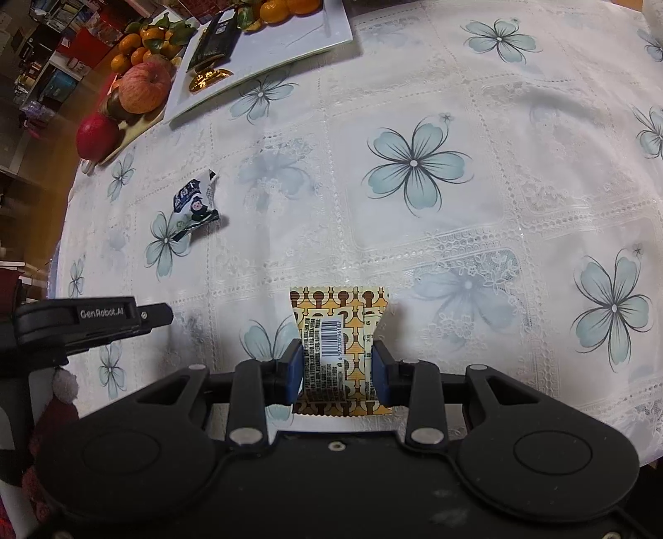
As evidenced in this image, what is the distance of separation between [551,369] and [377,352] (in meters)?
0.133

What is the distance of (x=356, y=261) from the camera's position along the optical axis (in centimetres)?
21.6

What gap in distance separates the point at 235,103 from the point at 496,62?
266 mm

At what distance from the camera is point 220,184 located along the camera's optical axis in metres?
0.273

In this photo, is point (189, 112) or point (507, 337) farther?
point (189, 112)

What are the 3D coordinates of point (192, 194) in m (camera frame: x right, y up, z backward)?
(-0.131, 0.069, -0.249)

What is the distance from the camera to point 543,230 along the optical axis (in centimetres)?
17.6

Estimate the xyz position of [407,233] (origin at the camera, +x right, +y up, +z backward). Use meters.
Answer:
(0.047, 0.026, -0.207)

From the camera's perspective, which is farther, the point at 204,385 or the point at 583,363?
the point at 583,363

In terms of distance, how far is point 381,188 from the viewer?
0.219 meters

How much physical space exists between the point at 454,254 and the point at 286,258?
0.123 meters

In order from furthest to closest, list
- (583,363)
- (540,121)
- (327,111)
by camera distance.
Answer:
(327,111) → (540,121) → (583,363)

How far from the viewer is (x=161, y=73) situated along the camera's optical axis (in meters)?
0.315

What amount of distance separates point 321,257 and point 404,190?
7.7 centimetres

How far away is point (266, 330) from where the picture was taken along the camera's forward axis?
0.228m

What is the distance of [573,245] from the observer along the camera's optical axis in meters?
0.166

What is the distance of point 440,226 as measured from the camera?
0.200 meters

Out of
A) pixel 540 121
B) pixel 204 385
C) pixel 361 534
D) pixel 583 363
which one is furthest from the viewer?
pixel 540 121

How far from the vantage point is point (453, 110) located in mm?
211

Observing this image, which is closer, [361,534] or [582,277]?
[361,534]

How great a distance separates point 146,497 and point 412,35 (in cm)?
35.9

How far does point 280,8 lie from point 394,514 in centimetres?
45.1

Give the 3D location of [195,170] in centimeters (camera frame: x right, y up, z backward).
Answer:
(-15.2, 10.7, -29.0)
